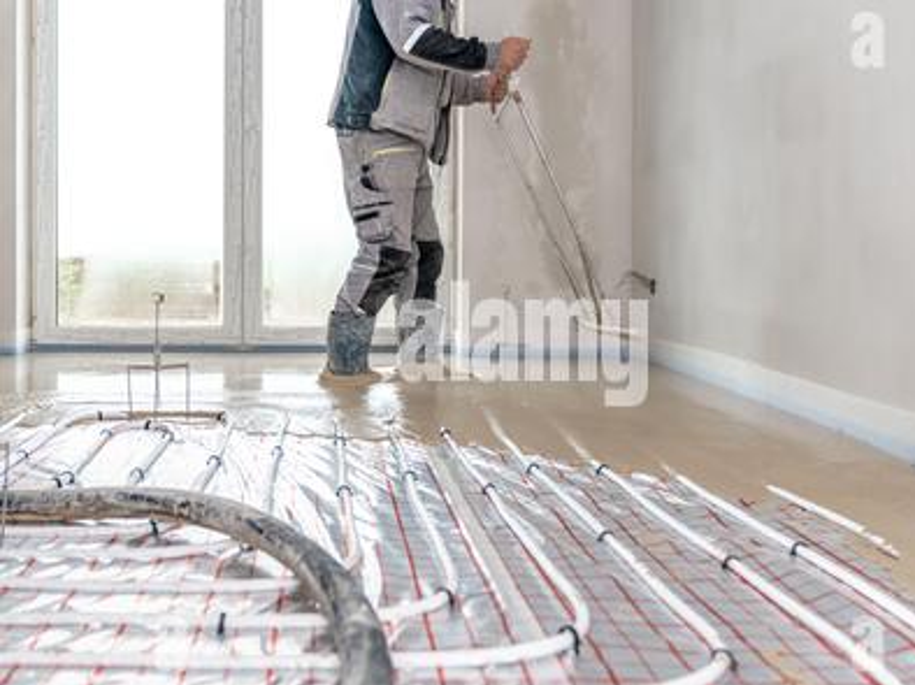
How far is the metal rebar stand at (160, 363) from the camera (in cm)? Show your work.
Edge pixels: (158, 290), (158, 417)
Real size: about 35.5 cm
Size in the image = 417 - 290 = 127 px
Focal length: about 1190 px
Depth = focal length * real size / size in the image = 1190 * 35.5 / 127 = 332.6 cm
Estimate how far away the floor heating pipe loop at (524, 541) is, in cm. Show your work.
Edge pixels: (442, 427), (581, 645)
Real size: about 37.8 cm
Size in the image = sqrt((581 - 442)^2 + (645 - 427)^2) = 259 px
Depth = focal length * real size / size in the image = 1190 * 37.8 / 259 = 173.7 cm
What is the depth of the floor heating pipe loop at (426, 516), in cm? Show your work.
Edge pixels: (390, 424), (447, 603)
Real size: about 31.6 cm
Size in the image = sqrt((447 - 390)^2 + (603 - 424)^2) = 188 px
Depth = focal length * real size / size in the image = 1190 * 31.6 / 188 = 200.0 cm
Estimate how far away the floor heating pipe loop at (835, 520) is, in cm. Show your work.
Edge pixels: (768, 484), (900, 554)
Real size: about 25.8 cm
Size in the image = sqrt((900 - 768)^2 + (554 - 484)^2) = 149 px
Depth = focal length * real size / size in the image = 1190 * 25.8 / 149 = 206.1 cm
